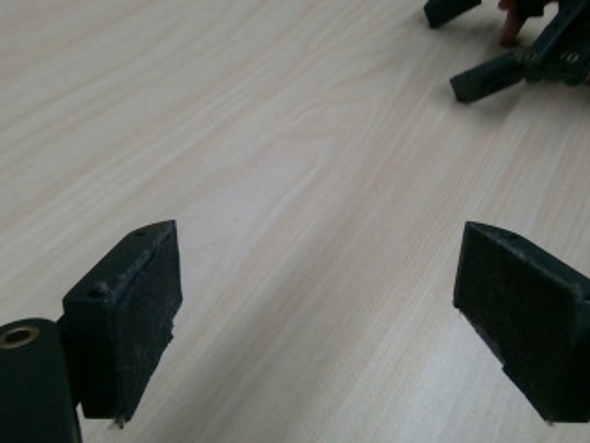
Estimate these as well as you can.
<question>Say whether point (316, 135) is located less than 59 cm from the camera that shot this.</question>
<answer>yes</answer>
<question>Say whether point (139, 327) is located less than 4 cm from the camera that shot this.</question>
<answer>no</answer>
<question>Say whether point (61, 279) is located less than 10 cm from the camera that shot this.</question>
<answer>no</answer>
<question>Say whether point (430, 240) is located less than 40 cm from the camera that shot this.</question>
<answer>yes</answer>
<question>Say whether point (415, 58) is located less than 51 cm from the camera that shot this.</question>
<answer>yes</answer>
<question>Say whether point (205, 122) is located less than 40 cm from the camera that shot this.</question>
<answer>yes</answer>
